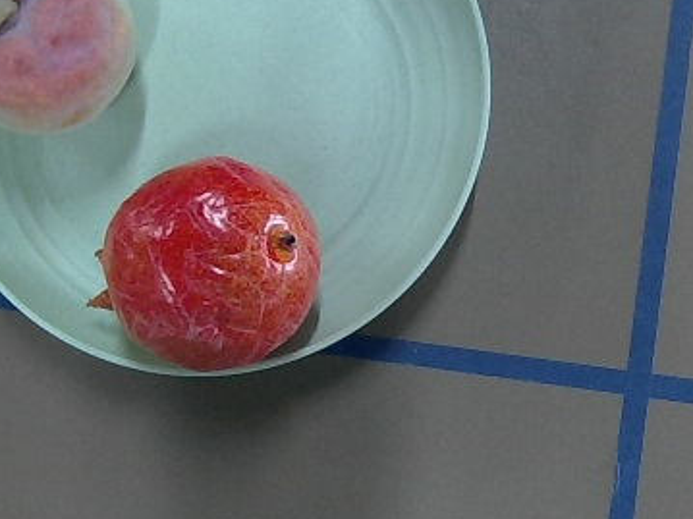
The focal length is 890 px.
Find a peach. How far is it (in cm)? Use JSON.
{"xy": [20, 26], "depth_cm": 32.1}
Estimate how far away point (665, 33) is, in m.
0.39
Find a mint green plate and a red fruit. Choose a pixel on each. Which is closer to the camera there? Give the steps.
Mint green plate: pixel (313, 39), depth ≈ 38.6 cm
Red fruit: pixel (209, 257), depth ≈ 30.8 cm
Comparison: 30.8 < 38.6
Closer to the camera: red fruit
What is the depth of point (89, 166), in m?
0.39
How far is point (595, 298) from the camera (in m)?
0.38
